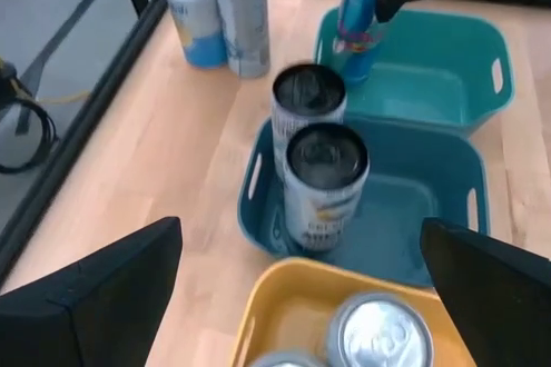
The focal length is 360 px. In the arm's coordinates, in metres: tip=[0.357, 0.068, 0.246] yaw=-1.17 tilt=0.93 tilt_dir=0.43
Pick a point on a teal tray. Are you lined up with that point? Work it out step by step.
Teal tray: pixel (434, 85)
Where the gripper would land if it went straight down: (298, 345)
Offset right in the picture ≈ 0.185 m
Offset up in the picture ≈ 0.304 m
Picture right, in the arm's axes = (cos(yaw), sin(yaw)) = (cos(-1.17), sin(-1.17)) = (0.390, -0.921)
Picture up, in the arm's axes = (-sin(yaw), cos(yaw)) = (0.921, 0.390)
Move = offset right × picture right + offset up × picture up = 0.185 × (0.390, -0.921) + 0.304 × (0.921, 0.390) = (0.352, -0.052) m
New position = tip + move = (0.357, 0.068) + (0.352, -0.052) = (0.709, 0.016) m
Distance to move = √(0.352² + (-0.052)²) = 0.356 m
Lined up (within 0.02 m)? 0.356 ≥ 0.02, so no
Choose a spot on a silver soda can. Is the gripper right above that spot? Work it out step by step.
Silver soda can: pixel (377, 334)
Where the gripper would land if it went straight down: (298, 345)
Offset right in the picture ≈ 0.045 m
Offset up in the picture ≈ -0.009 m, ignoring height (the point only appears above the landing spot because of the viewpoint)
Picture right, in the arm's axes = (cos(yaw), sin(yaw)) = (cos(-1.17), sin(-1.17)) = (0.390, -0.921)
Picture up, in the arm's axes = (-sin(yaw), cos(yaw)) = (0.921, 0.390)
Move = offset right × picture right + offset up × picture up = 0.045 × (0.390, -0.921) + (-0.009) × (0.921, 0.390) = (0.009, -0.045) m
New position = tip + move = (0.357, 0.068) + (0.009, -0.045) = (0.366, 0.023) m
Distance to move = √(0.009² + (-0.045)²) = 0.046 m
Lined up (within 0.02 m)? 0.046 ≥ 0.02, so no
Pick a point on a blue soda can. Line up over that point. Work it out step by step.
Blue soda can: pixel (360, 29)
Where the gripper would land if it went straight down: (298, 345)
Offset right in the picture ≈ 0.070 m
Offset up in the picture ≈ 0.275 m
Picture right, in the arm's axes = (cos(yaw), sin(yaw)) = (cos(-1.17), sin(-1.17)) = (0.390, -0.921)
Picture up, in the arm's axes = (-sin(yaw), cos(yaw)) = (0.921, 0.390)
Move = offset right × picture right + offset up × picture up = 0.070 × (0.390, -0.921) + 0.275 × (0.921, 0.390) = (0.281, 0.043) m
New position = tip + move = (0.357, 0.068) + (0.281, 0.043) = (0.638, 0.111) m
Distance to move = √(0.281² + 0.043²) = 0.284 m
Lined up to begin with (within 0.02 m)? 0.284 ≥ 0.02, so no
